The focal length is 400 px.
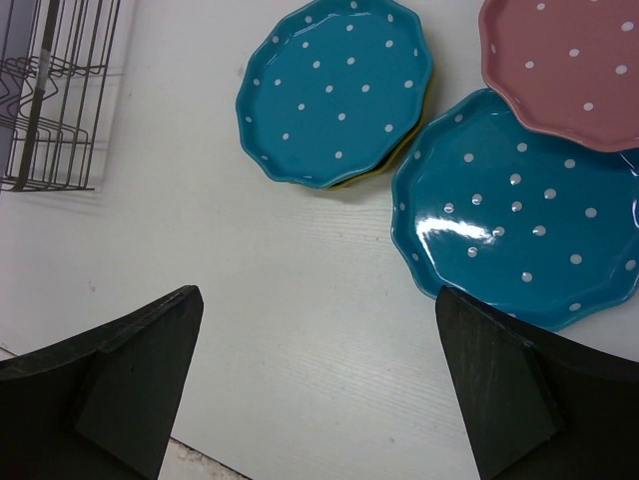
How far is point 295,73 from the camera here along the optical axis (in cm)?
39.7

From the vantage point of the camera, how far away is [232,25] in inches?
18.64

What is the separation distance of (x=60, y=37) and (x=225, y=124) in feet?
1.27

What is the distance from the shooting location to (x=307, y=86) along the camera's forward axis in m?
0.39

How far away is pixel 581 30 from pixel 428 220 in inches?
6.92

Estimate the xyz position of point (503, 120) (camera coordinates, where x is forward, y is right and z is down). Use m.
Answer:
(0.322, 0.155, -0.097)

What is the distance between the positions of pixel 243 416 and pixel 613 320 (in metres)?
0.35

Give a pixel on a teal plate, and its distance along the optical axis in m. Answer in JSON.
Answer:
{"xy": [519, 210], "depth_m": 0.312}

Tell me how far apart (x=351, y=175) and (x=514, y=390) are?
0.27 meters

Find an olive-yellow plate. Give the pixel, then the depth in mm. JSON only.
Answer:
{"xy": [387, 163], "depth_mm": 348}

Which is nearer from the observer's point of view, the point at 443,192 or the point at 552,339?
the point at 552,339

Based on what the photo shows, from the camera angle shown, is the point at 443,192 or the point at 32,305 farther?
the point at 32,305

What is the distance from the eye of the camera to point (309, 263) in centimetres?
39.9

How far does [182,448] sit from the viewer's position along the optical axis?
450mm

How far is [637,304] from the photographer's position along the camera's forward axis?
27.9 cm

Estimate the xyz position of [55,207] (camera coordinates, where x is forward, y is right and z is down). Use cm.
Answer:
(59.9, -40.1, -4.7)

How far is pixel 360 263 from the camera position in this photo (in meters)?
0.38

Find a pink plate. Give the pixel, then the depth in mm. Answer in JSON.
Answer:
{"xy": [569, 60], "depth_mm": 283}

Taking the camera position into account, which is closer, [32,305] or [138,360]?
[138,360]

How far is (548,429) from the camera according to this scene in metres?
0.07
